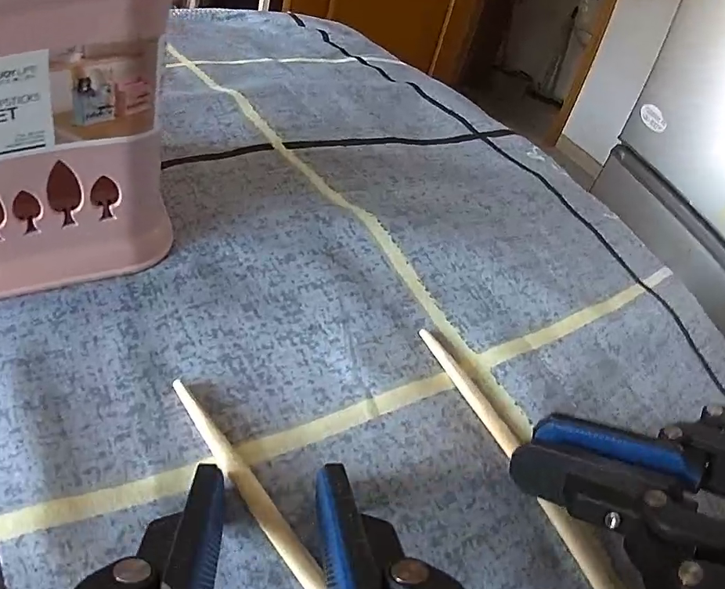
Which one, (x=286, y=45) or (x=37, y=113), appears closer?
(x=37, y=113)

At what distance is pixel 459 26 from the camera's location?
5.295 feet

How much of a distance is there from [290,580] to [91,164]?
13.7cm

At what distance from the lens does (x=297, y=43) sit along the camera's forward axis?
1.348 feet

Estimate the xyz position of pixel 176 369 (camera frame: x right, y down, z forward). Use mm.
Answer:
(-57, 23, 139)

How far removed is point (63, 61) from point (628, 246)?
32.0 centimetres

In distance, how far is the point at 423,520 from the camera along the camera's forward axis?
127mm

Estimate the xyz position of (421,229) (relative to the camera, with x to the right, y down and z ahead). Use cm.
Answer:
(2.8, -3.0, 22.3)

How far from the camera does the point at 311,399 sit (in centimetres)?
14.5

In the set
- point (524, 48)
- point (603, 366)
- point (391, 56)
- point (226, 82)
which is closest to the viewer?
point (603, 366)

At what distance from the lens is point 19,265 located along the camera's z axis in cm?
13.9

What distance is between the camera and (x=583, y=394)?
0.600 feet

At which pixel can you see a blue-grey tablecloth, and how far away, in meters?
(87,366), 0.129 meters

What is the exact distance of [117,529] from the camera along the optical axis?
9.9cm

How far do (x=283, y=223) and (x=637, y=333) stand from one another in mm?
188

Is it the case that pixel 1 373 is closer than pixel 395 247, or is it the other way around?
pixel 1 373

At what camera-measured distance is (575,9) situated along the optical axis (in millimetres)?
3158

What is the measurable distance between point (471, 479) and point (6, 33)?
18.7 cm
